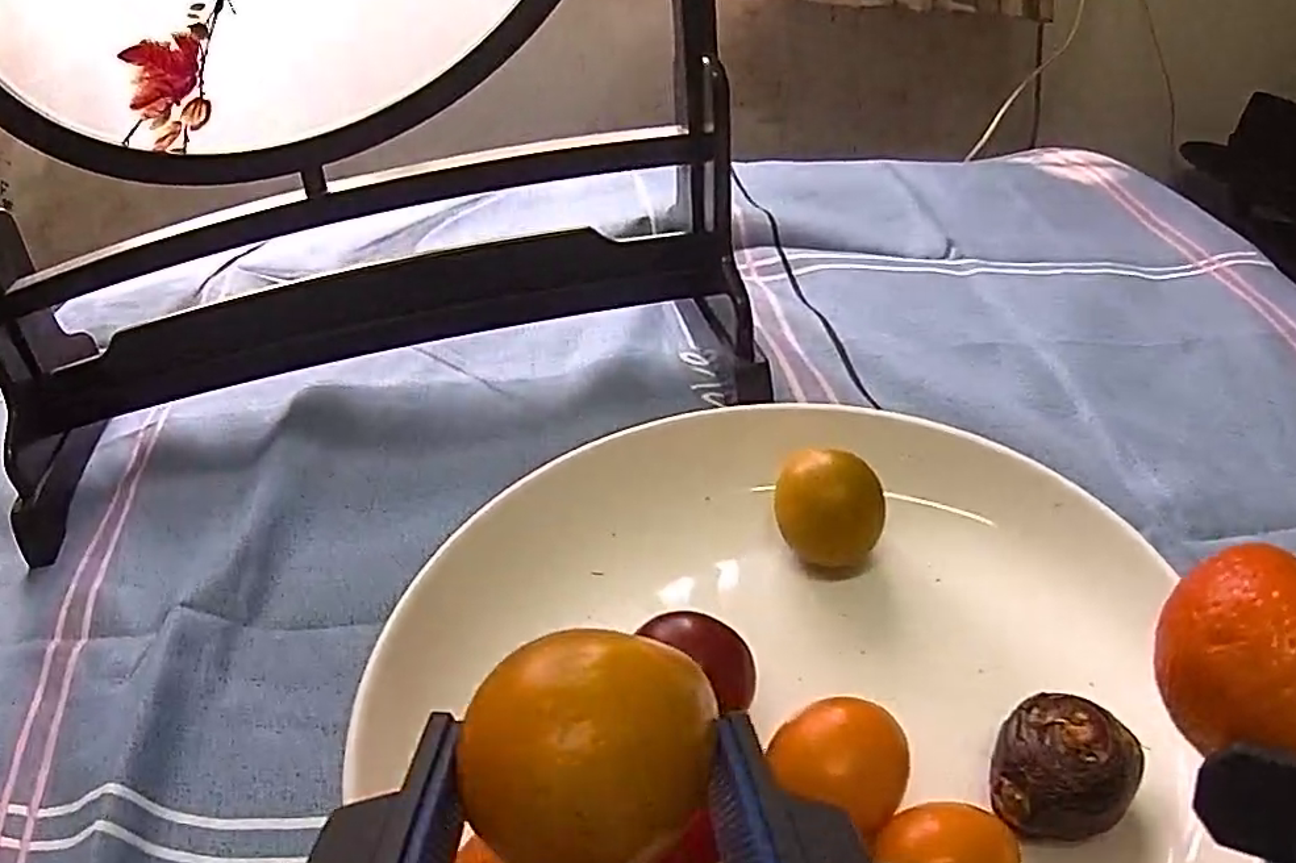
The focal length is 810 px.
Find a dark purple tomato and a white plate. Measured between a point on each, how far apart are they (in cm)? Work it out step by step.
Dark purple tomato: at (703, 630), depth ≈ 20.5 cm
White plate: at (1003, 590), depth ≈ 24.6 cm
Difference across the image ≈ 11.0 cm
Depth difference = 24.6 − 20.5 = 4.1 cm
Distance = √(difference across the image² + depth difference²) = √(11.0² + 4.1²) = 11.7 cm
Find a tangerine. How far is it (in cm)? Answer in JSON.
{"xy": [1266, 655], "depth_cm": 8.2}
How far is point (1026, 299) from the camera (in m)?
0.399
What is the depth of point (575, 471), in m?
0.271
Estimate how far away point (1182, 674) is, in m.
0.094
